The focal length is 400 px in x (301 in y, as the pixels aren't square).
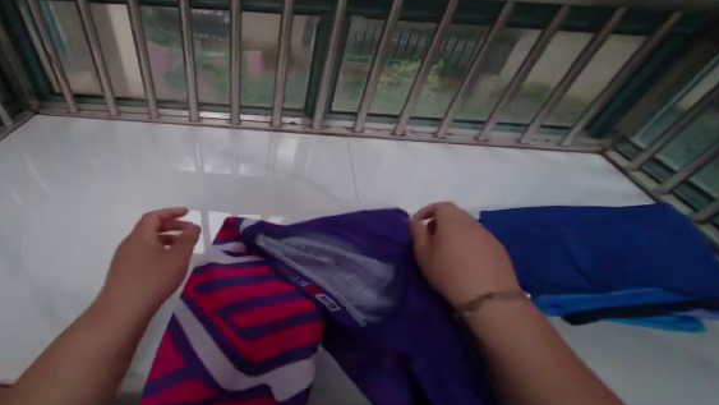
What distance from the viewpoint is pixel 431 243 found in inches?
17.73

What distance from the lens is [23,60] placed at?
2.342ft

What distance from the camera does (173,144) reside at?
951 millimetres

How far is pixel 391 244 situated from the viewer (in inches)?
19.00

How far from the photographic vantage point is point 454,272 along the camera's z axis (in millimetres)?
414

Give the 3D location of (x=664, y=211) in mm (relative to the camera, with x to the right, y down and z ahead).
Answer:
(398, 9, 644)

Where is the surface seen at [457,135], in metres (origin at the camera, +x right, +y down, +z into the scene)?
(0.231, -0.222, 1.034)

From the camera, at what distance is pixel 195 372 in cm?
38.2

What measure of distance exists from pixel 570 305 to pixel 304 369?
41.0cm

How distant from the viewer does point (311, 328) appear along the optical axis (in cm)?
42.6

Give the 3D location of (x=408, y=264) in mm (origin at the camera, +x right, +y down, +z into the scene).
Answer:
(48, 87, 469)

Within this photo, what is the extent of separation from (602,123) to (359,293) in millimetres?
984

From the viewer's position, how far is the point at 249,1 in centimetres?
69.1

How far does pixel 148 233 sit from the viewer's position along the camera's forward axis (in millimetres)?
387

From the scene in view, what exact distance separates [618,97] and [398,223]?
0.882m
